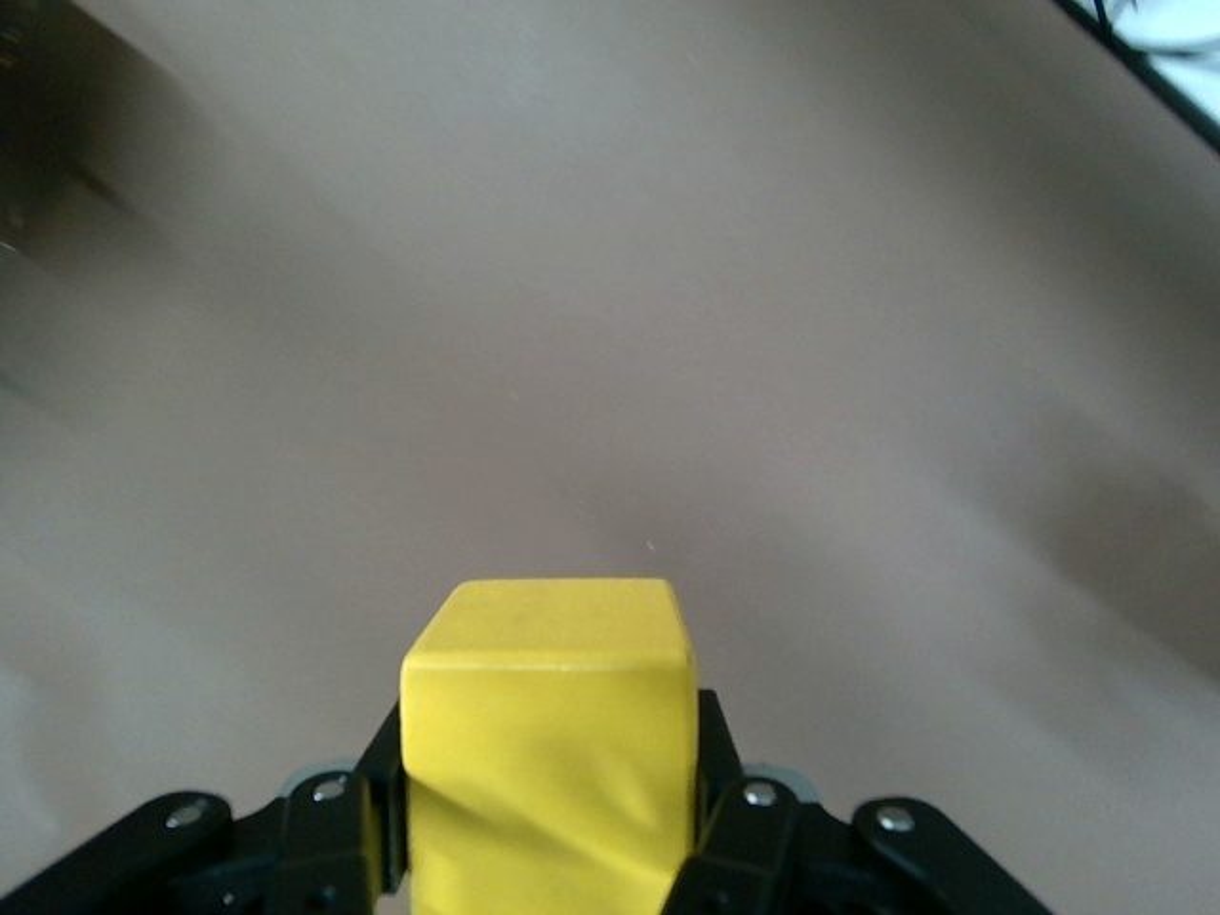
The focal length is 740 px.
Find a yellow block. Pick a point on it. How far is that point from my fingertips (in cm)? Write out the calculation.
Where the fingertips would meet: at (566, 729), depth ≈ 16.4 cm
Yellow block: at (553, 700), depth ≈ 12.8 cm
Ahead = object depth − fingertip depth = 12.8 − 16.4 = -3.6 cm
Right of the fingertips ≈ 0.0 cm
Down from the fingertips ≈ -1.8 cm
Total distance = √(ahead² + right² + down²) = √((-3.6)² + 0.0² + (-1.8)²) = 4.0 cm
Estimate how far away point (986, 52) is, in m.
0.47
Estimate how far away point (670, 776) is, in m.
0.13
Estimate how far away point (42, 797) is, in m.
0.64
